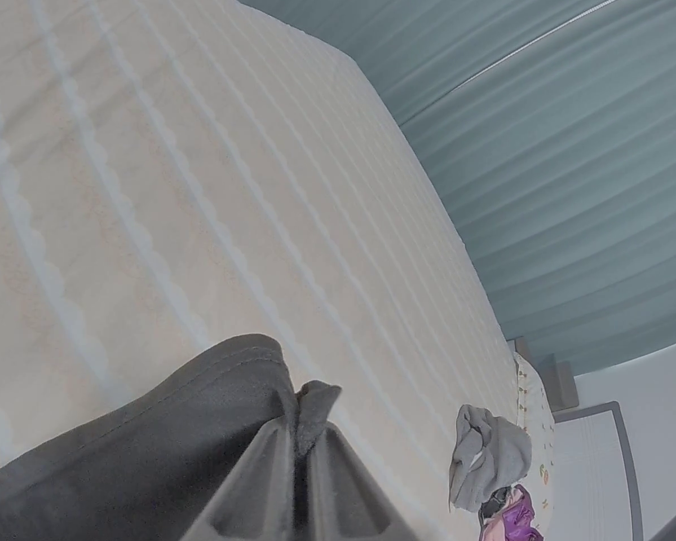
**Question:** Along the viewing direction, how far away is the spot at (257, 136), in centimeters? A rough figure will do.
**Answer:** Roughly 36 cm from the viewpoint.

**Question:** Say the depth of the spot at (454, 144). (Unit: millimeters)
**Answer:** Close to 1315 mm.

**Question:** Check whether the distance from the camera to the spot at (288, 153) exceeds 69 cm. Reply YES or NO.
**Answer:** NO

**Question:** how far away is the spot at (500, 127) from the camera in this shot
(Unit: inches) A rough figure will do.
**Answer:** 47 in from the camera.

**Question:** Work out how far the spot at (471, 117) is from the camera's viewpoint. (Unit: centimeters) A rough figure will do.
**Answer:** Somewhere near 123 cm.

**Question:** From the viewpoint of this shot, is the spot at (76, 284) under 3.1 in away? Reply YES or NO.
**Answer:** NO

